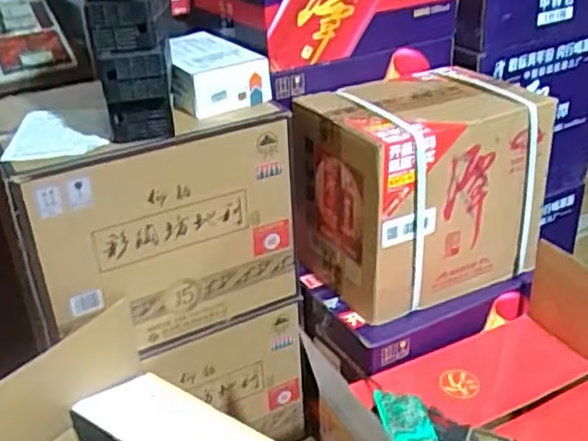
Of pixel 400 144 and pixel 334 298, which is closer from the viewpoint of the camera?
pixel 400 144

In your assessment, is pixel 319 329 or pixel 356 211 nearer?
pixel 356 211

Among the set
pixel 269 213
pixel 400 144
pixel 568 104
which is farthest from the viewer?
pixel 568 104

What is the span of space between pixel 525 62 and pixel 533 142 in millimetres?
254

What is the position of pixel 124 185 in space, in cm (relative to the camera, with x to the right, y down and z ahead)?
(-21.8, -4.5, 87.4)

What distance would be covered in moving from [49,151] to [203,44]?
321 millimetres

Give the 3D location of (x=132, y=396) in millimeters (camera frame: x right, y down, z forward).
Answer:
(-223, 244, 940)

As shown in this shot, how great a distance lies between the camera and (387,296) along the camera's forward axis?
3.318 feet

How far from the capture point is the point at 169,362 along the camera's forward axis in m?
1.016

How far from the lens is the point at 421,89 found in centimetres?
106.2

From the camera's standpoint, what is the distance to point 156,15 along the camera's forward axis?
83.6 centimetres

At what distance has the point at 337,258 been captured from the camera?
104.4cm

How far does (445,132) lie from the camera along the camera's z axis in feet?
2.998

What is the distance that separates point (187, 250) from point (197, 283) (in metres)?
0.059

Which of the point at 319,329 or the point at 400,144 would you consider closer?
the point at 400,144

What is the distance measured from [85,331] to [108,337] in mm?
44

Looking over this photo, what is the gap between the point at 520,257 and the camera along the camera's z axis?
3.546 ft

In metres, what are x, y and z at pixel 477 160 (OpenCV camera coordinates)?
(0.257, -0.084, 0.955)

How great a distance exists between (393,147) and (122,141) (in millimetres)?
347

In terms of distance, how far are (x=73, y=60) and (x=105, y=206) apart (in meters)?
0.416

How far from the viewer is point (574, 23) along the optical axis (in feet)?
3.967

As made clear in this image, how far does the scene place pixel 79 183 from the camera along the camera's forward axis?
2.727 feet

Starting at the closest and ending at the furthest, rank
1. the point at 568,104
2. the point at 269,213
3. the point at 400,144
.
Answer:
the point at 400,144 < the point at 269,213 < the point at 568,104
